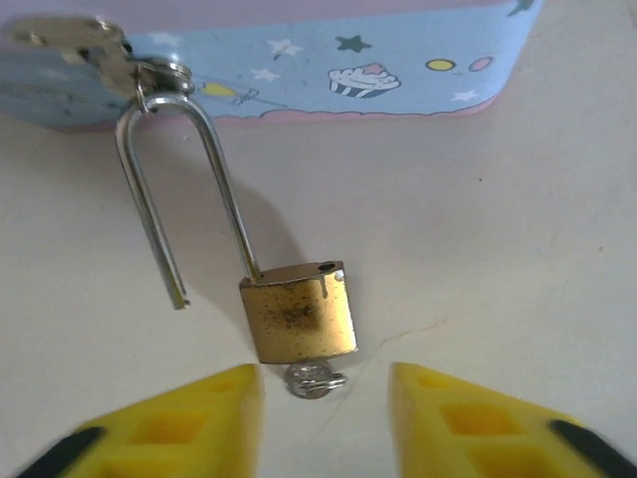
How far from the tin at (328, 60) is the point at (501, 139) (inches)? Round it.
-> 2 inches
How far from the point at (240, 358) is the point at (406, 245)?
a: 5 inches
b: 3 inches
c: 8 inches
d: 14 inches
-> b
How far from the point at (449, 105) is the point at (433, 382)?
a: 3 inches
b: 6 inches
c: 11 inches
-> a
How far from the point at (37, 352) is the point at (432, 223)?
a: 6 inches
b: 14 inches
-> a
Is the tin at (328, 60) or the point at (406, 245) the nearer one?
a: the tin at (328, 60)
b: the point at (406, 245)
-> a
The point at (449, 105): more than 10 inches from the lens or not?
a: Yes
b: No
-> b
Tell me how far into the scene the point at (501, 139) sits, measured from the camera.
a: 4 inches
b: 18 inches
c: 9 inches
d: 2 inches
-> a
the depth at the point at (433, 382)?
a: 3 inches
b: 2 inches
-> a
